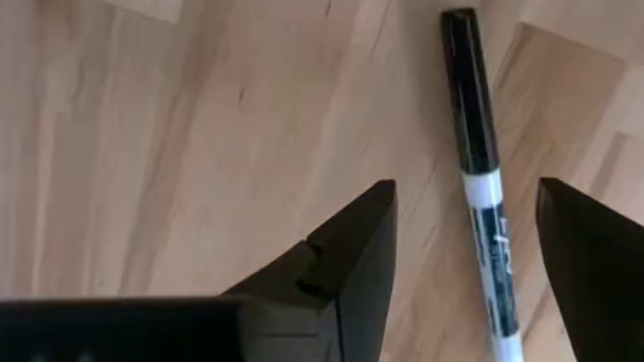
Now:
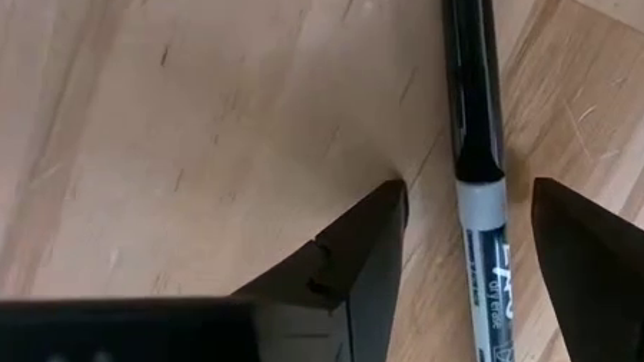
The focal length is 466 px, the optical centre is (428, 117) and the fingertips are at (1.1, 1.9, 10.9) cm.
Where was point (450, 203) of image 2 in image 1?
[459, 188]
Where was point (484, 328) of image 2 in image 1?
[490, 282]
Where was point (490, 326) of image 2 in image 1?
[494, 281]
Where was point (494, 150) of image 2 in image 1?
[489, 148]
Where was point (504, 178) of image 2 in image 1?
[498, 168]
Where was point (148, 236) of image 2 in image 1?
[233, 230]
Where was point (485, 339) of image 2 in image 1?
[492, 291]
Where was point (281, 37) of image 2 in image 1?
[325, 73]
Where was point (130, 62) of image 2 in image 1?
[217, 100]
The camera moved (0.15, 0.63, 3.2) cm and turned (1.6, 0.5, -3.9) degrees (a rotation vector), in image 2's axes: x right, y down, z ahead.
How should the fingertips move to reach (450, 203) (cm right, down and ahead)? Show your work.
Match in image 1: (459, 188)
Lens distortion: small
Without the rotation = (459, 188) rotated by (-1.6, -0.5, 3.9) degrees = (450, 203)
Parallax in x = 450 - 450 = 0 px, too small to triangulate
Depth by eye ≈ 10.5 cm
Right of the camera = (x - centre x) * depth / focal length = (450 - 428) * 10.5 / 466 = 0.5 cm
Down from the camera = (y - centre y) * depth / focal length = (203 - 117) * 10.5 / 466 = 1.9 cm
From the fingertips = (right, down, depth) - fingertips = (0.5, 1.9, 10.5) - (1.1, 1.9, 10.9) = (-0.6, 0.0, -0.4) cm
Between the fingers? yes
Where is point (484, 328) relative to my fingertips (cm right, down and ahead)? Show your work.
Match in image 1: (490, 282)
Lens distortion: small
Without the rotation = (490, 282) rotated by (-1.6, -0.5, 3.9) degrees = (475, 300)
Parallax in y = 300 - 328 = -28 px
Pixels from centre = 300 - 117 = 183 px
Depth = (focal length * move down - pixels from centre * move ahead) / parallax = (466 * 0.63 - 183 * 3.2) / (-28) = (293.58 - 585.6) / (-28) = -292.02 / (-28) = 10.4 cm
Right of the camera = (x - centre x) * depth / focal length = (484 - 428) * 10.4 / 466 = 1.2 cm
Down from the camera = (y - centre y) * depth / focal length = (328 - 117) * 10.4 / 466 = 4.7 cm
From the fingertips = (right, down, depth) - fingertips = (1.2, 4.7, 10.4) - (1.1, 1.9, 10.9) = (0.1, 2.8, -0.5) cm
Between the fingers? no
